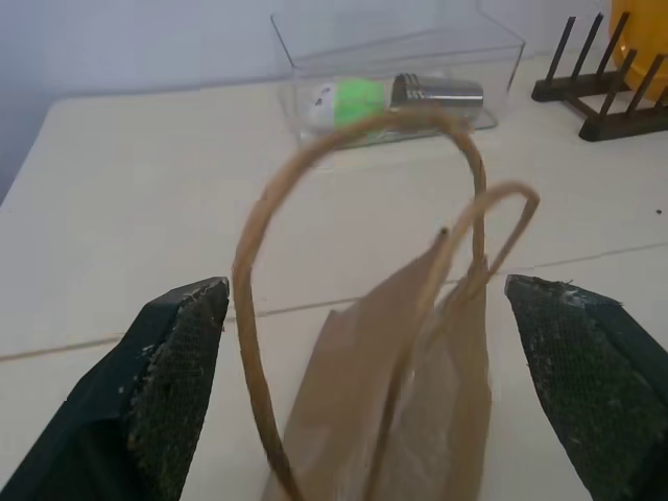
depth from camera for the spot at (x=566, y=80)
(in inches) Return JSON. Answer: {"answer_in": 20.7}
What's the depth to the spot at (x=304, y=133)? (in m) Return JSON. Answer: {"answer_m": 0.446}
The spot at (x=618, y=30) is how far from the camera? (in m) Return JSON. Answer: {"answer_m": 0.475}
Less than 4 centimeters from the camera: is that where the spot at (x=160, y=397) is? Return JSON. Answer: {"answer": false}
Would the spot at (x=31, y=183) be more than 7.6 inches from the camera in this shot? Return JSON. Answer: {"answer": true}
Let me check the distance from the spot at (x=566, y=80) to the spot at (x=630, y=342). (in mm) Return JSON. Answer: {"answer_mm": 572}
